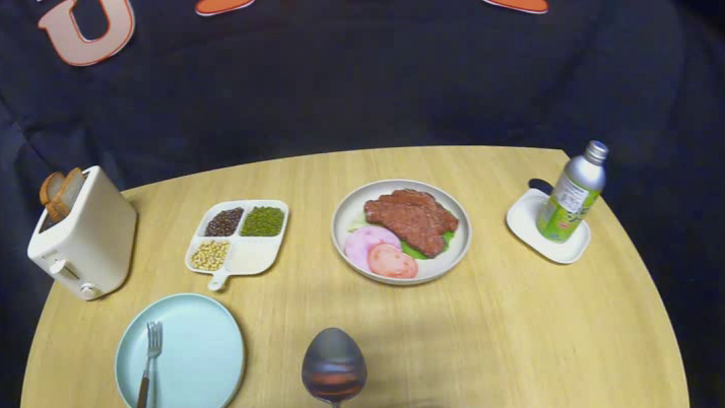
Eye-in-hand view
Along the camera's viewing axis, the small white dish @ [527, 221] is 20.1 inches out.
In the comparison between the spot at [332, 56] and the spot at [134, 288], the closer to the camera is the spot at [134, 288].
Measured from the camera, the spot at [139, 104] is 23.7 inches away.
